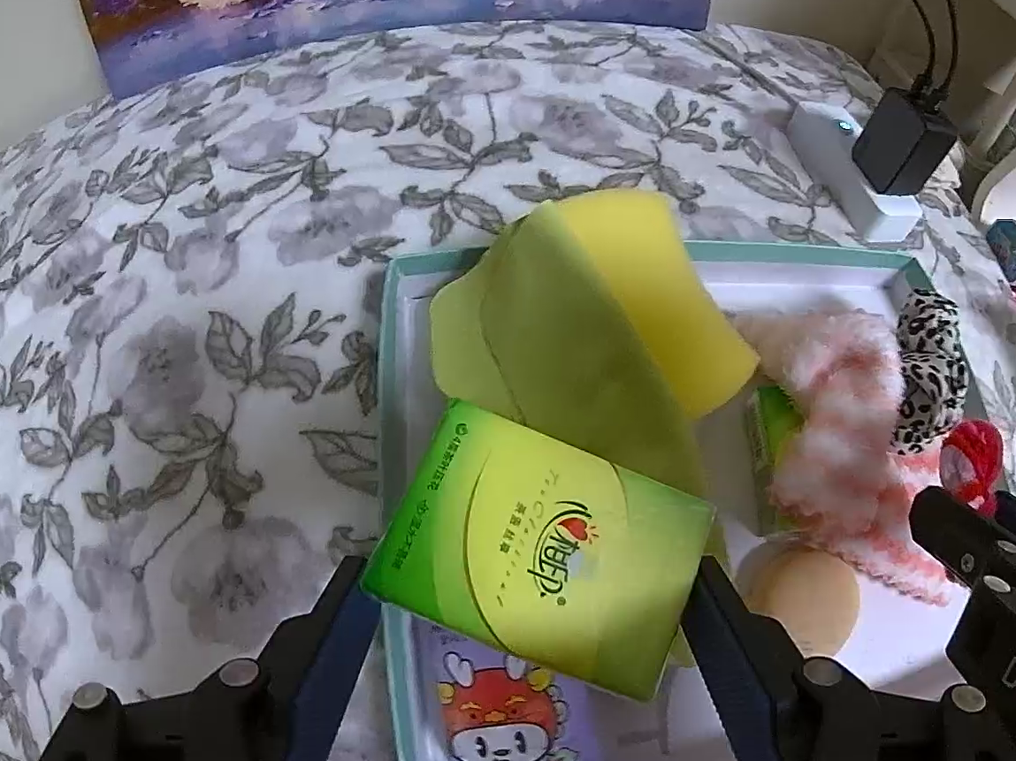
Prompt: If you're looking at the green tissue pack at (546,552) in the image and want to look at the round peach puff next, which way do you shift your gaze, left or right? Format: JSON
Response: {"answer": "right"}

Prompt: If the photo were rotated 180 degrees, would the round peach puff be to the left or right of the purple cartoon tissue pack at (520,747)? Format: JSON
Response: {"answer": "left"}

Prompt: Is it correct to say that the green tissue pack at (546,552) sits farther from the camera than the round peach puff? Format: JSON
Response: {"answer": "no"}

